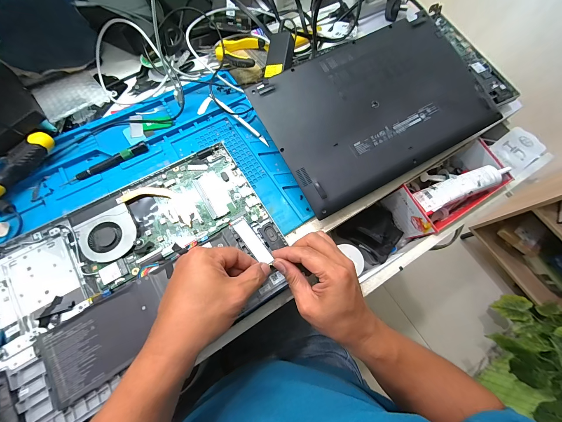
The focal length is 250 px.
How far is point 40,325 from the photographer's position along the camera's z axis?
0.952 ft

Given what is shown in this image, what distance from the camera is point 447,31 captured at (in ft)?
1.703

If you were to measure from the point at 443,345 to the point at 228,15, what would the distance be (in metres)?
1.316

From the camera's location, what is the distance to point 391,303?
41.12 inches

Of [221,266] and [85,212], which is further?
[85,212]

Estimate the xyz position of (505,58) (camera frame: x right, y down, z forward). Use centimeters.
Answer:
(105.3, -71.5, 115.9)

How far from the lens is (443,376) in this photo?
31.0 centimetres

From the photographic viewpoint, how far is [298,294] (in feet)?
0.955

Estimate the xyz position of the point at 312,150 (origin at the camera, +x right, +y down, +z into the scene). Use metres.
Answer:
(0.048, -0.090, 0.370)

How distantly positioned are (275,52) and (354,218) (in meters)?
0.316

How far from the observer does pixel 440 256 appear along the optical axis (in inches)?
44.76

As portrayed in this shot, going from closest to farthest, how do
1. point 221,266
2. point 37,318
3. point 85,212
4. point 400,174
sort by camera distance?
point 221,266
point 37,318
point 85,212
point 400,174

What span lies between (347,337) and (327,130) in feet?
0.931

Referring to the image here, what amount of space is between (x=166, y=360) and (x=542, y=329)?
1198mm

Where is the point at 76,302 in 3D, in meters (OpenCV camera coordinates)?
(-0.253, 0.113, 0.306)

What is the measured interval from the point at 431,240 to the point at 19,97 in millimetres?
649

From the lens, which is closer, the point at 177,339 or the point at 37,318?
the point at 177,339

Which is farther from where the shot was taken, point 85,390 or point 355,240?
point 355,240

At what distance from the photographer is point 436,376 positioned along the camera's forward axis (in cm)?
30.7

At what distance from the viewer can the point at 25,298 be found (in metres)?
0.301

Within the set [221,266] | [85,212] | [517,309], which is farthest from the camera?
[517,309]

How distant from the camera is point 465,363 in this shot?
0.988 meters

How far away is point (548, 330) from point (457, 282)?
0.313 m
